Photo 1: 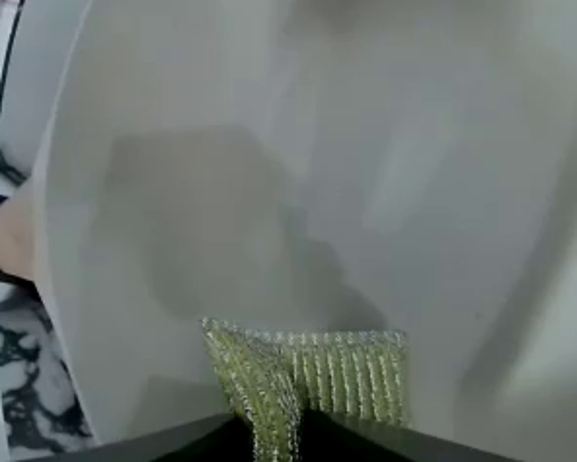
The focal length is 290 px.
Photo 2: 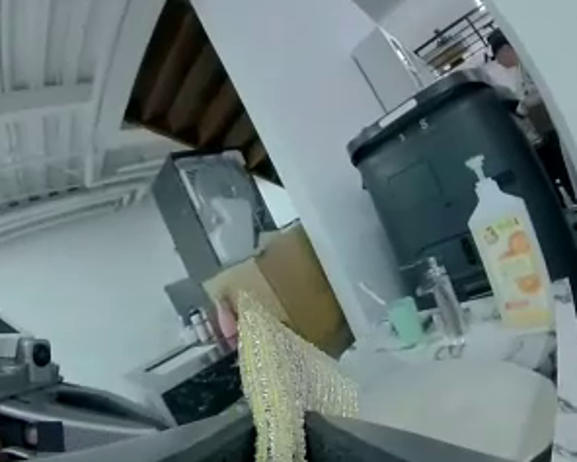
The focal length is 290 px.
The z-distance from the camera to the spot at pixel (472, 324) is 0.539m.
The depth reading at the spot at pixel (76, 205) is 2.819m.
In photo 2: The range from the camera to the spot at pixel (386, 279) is 1.216m.
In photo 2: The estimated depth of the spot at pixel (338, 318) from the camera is 1.149m.
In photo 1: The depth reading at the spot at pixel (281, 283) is 0.145m.
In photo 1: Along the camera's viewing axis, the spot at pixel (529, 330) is 0.093m out.
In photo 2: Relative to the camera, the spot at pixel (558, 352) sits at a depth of 0.270m.
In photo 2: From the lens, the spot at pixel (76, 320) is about 2.654m away.
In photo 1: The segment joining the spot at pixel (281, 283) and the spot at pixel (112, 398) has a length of 0.092m.
